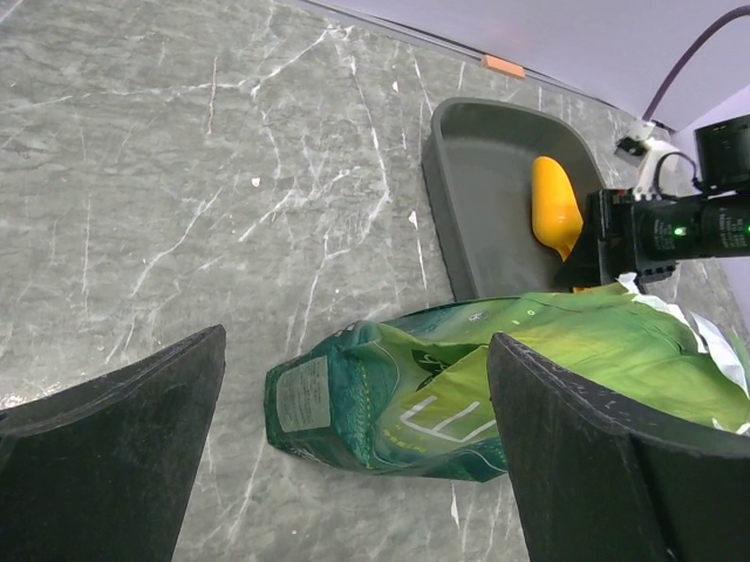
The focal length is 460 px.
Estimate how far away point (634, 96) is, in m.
0.82
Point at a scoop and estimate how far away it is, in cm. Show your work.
Location: (556, 216)
Opposite edges: (557, 162), (557, 251)
Span in pixels = 251 − 162 = 89 px
Physical span ≈ 11.0 cm
Distance = focal length × physical span ÷ span in pixels = 460 × 11.0 ÷ 89 = 56.9 cm
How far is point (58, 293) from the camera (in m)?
0.35
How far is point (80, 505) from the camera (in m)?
0.08
